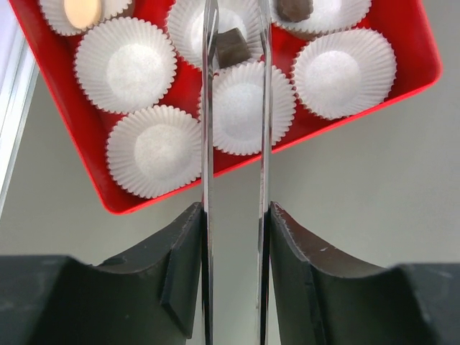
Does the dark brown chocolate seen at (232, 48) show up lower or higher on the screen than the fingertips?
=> In the image, the dark brown chocolate seen at (232, 48) appears higher than the fingertips.
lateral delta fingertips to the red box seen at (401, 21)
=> Roughly 5 in right for the red box.
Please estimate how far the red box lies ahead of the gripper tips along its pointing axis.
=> 5 in forward.
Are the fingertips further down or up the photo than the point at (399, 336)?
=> In the photo, the fingertips appear further up.
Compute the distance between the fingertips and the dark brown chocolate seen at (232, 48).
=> It measures 5 in.
